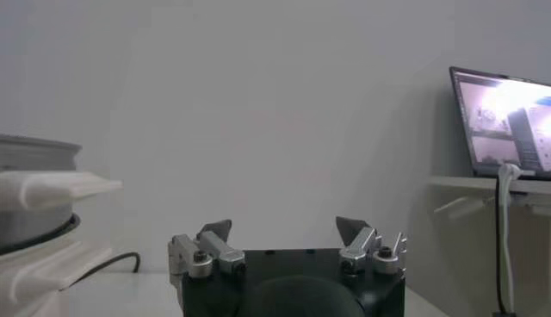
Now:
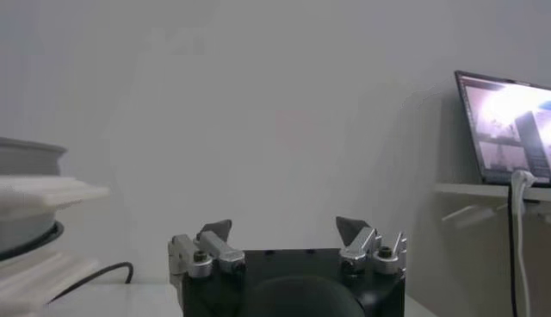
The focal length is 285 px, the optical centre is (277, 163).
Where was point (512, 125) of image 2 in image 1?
[505, 120]
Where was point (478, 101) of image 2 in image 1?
[471, 96]
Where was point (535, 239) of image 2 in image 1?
[525, 229]
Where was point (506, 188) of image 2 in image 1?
[495, 181]
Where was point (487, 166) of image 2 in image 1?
[479, 160]
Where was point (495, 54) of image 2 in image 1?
[489, 50]
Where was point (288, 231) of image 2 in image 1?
[288, 222]
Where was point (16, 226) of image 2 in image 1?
[43, 216]
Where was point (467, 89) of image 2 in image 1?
[461, 84]
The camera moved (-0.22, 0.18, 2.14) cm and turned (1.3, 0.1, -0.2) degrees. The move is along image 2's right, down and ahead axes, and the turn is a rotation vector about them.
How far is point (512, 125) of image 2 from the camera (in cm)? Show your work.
In image 1: (505, 120)
Lens distortion: small
Corrected for the turn = (505, 120) rotated by (-1.3, -0.1, 0.2) degrees = (504, 127)
Shift in x = 504 - 512 = -8 px, too small to triangulate
Depth by eye: about 57.9 cm
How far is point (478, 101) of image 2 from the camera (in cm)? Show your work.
In image 1: (471, 96)
Lens distortion: small
Corrected for the turn = (471, 96) rotated by (-1.3, -0.1, 0.2) degrees = (470, 104)
Shift in x = 470 - 478 = -8 px, too small to triangulate
Depth by eye: about 57.9 cm
